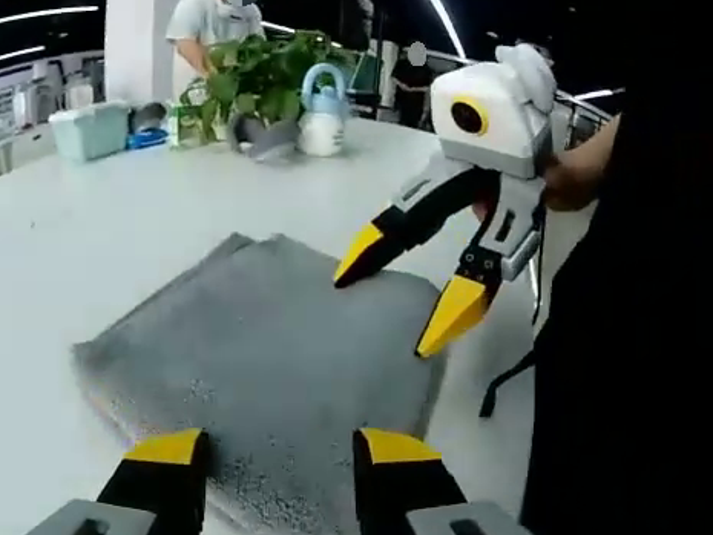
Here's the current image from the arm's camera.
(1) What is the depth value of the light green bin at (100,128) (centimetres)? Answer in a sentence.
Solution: The estimated depth of the light green bin at (100,128) from the camera is 53.2 cm.
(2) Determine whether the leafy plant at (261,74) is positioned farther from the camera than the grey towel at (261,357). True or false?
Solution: True
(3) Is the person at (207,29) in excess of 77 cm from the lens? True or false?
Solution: True
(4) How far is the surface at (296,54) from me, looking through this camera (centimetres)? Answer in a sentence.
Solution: Seen from the camera, the surface at (296,54) lies at a depth of 56.2 cm.
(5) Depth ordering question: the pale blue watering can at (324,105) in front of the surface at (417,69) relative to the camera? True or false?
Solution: True
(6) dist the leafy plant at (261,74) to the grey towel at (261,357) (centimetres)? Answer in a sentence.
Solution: The Euclidean distance from the leafy plant at (261,74) to the grey towel at (261,357) measures 62.1 cm.
